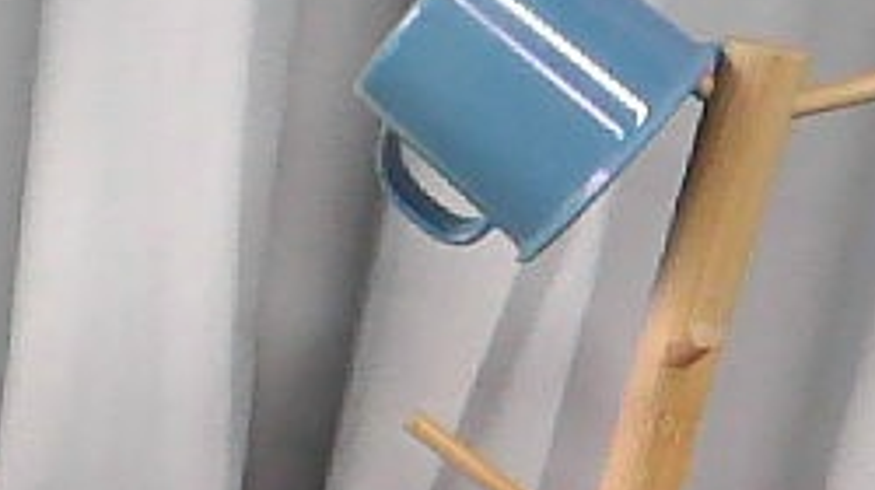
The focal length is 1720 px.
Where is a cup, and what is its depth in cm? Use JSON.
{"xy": [530, 71], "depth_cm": 42.9}
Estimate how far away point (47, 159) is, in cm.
64.2
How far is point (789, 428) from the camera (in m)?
0.652
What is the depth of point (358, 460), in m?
0.673
